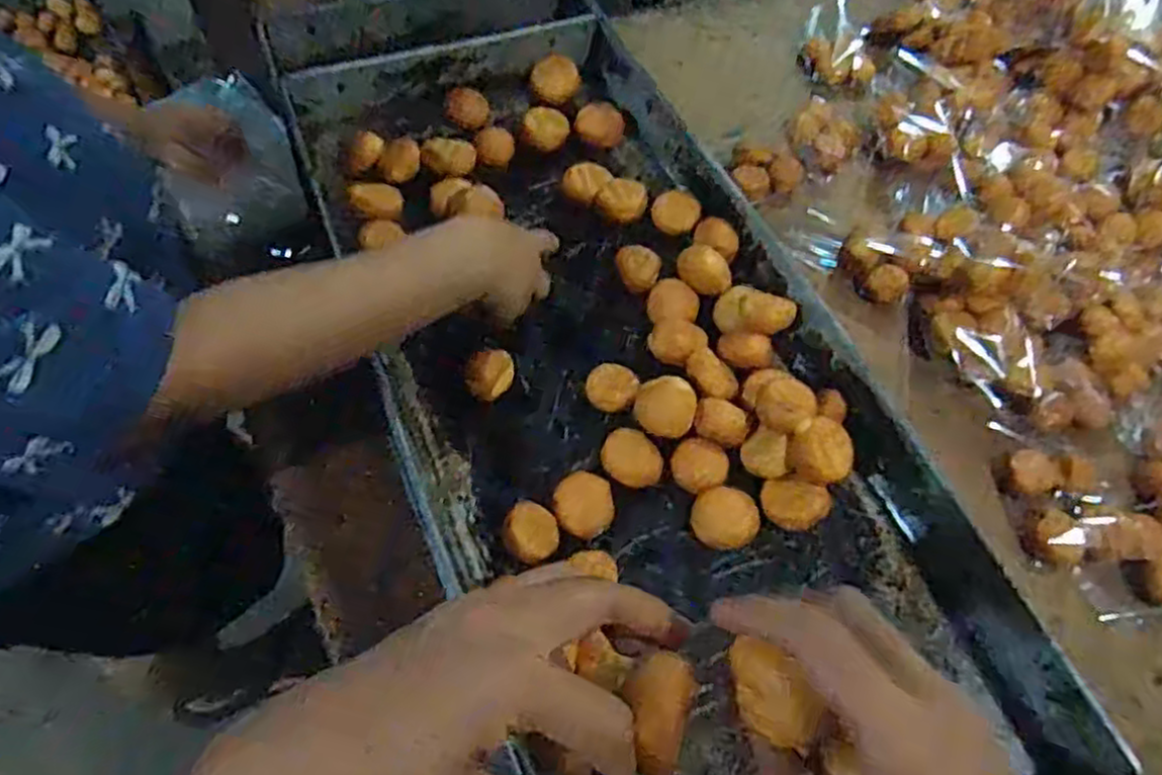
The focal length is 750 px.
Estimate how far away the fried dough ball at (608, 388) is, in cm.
65.8
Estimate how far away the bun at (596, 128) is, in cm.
79.6
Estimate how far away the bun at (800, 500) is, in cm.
60.4
